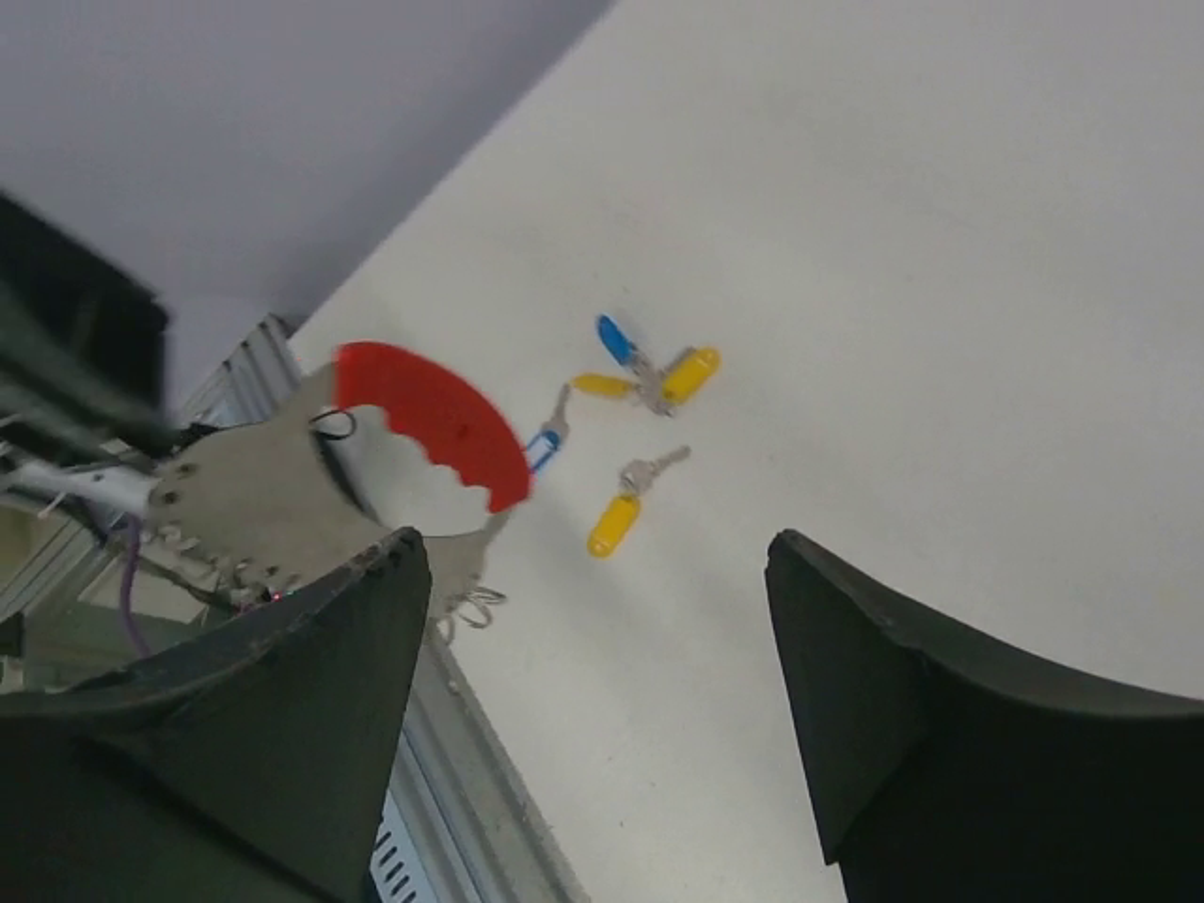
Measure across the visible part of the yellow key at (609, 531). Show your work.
Real span ≈ 4.7 cm
Opposite edges: (593, 555), (632, 497)
Span in the image = √((632 - 593)² + (555 - 497)²) = 70 px
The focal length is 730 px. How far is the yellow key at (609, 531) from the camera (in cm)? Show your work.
Depth = focal length · real span / span in the image = 730 · 4.7 / 70 = 49.0 cm
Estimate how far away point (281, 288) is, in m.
0.792
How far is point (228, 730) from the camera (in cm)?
7.0
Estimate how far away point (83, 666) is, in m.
0.817
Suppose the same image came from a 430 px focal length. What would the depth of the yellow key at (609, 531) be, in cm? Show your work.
Depth = focal length · real span / span in the image = 430 · 4.7 / 70 = 28.9 cm
